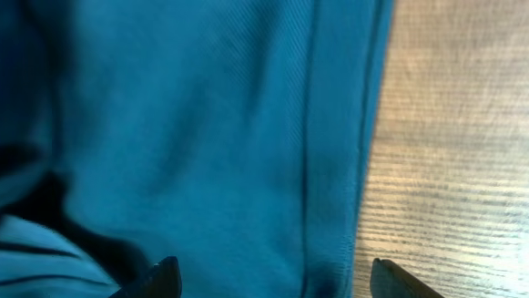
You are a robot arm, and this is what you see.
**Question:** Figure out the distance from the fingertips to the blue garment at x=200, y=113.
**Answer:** Around 7.2 centimetres, I'd say.

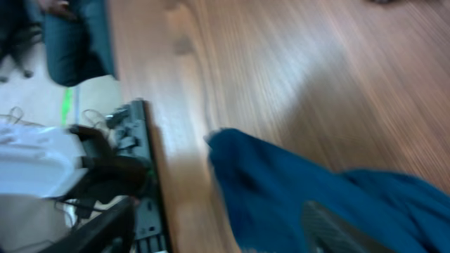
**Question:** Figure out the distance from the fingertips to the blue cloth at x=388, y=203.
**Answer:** Around 27.7 centimetres, I'd say.

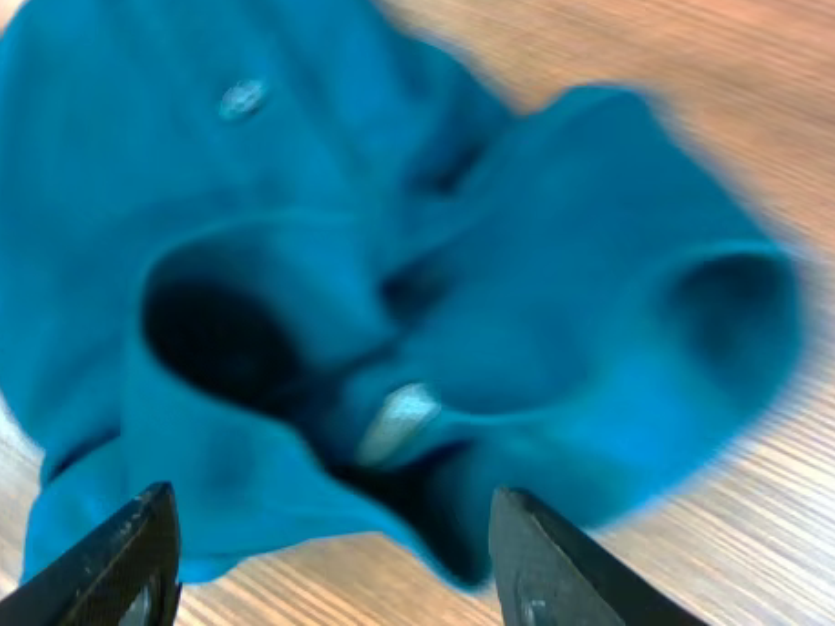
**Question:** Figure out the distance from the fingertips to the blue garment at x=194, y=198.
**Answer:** Around 14.2 centimetres, I'd say.

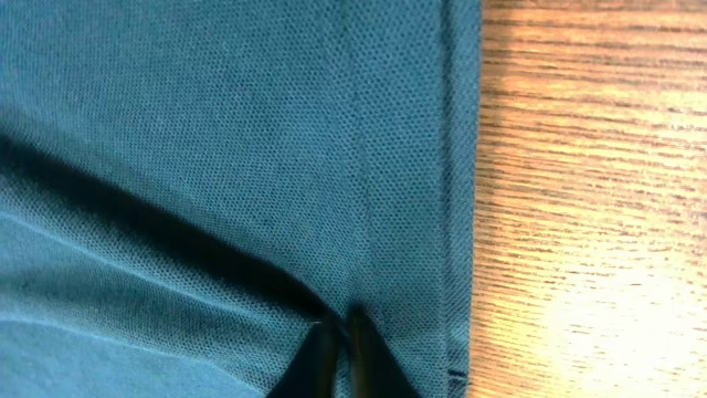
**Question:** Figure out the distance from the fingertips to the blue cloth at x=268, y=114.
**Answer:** Around 5.9 centimetres, I'd say.

